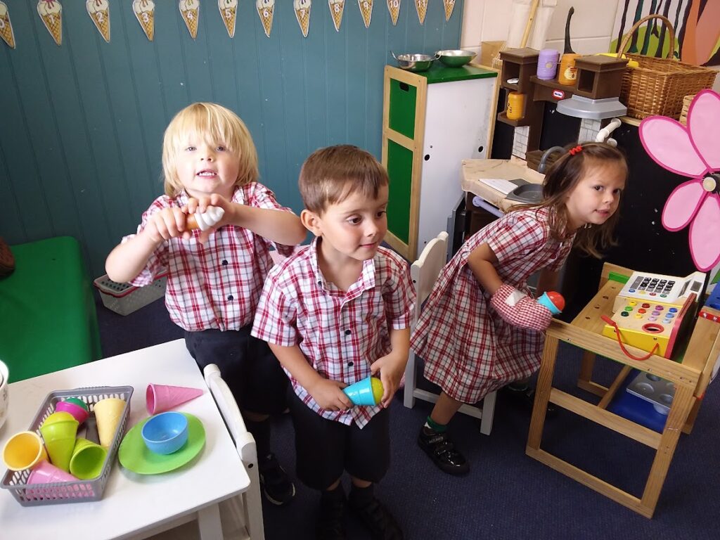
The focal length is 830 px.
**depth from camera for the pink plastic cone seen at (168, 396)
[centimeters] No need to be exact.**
Around 134 centimeters.

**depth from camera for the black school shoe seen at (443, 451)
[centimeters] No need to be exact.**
Around 193 centimeters.

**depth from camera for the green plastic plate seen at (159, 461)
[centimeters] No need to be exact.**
Around 123 centimeters.

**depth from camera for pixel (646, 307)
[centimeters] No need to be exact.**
Around 170 centimeters.

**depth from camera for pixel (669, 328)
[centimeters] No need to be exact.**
Around 162 centimeters.

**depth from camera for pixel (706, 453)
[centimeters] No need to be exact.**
Around 198 centimeters.

